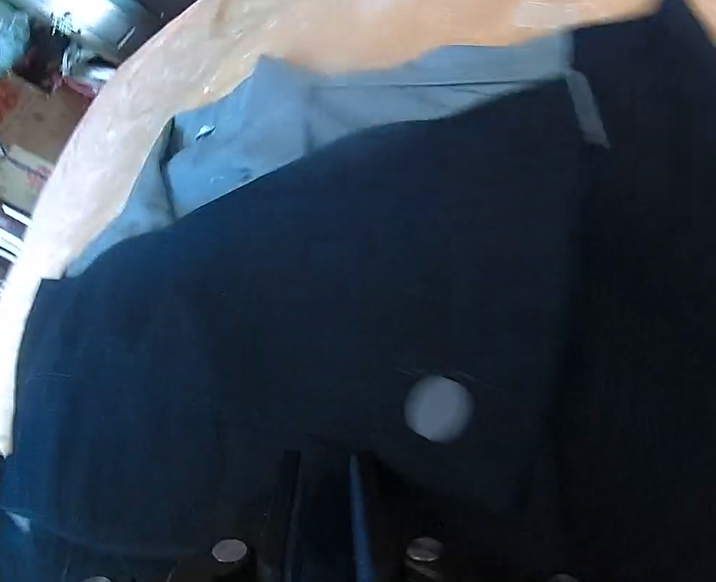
Find the depth of the surface at (339, 352). Use inches. Round it.

about 6 inches

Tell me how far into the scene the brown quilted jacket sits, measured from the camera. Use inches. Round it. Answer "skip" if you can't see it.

skip

Is the surface at (641, 520) nearer the camera than the surface at (422, 304), or is it the reverse?

the surface at (641, 520)

Find the small pale round button and give the pixel. Answer "skip" if you can't see it.

(437, 408)

